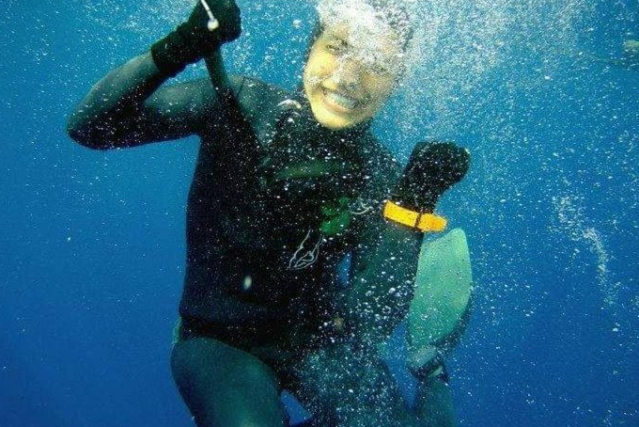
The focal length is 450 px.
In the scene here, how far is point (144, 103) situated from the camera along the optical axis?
1.92m

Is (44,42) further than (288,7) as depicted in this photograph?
Yes

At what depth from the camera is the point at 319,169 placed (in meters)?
2.08

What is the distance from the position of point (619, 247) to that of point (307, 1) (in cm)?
4863

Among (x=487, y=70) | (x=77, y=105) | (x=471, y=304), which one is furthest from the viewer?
(x=487, y=70)

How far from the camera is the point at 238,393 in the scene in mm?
2029

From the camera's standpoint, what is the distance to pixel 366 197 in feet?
7.65

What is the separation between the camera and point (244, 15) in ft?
63.7

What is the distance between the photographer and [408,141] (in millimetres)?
20297

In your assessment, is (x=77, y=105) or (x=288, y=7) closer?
(x=77, y=105)

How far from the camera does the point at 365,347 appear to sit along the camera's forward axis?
8.51 feet

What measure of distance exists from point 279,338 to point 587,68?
1991cm

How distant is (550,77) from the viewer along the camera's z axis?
20238 millimetres

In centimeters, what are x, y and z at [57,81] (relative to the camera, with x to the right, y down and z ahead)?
(-2178, -1098, 3757)

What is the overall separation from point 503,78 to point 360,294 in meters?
25.0

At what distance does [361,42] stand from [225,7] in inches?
28.5

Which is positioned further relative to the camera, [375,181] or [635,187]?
[635,187]

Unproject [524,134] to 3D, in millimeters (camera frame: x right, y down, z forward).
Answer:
(16939, -6547, 37332)

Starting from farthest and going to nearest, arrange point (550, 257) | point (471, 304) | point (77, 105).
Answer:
point (550, 257) → point (471, 304) → point (77, 105)

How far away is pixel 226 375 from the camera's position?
2097 millimetres

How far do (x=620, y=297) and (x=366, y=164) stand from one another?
50682 mm

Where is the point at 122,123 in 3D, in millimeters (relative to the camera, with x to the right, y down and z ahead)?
(-808, -368, 1854)

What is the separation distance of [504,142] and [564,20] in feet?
93.1
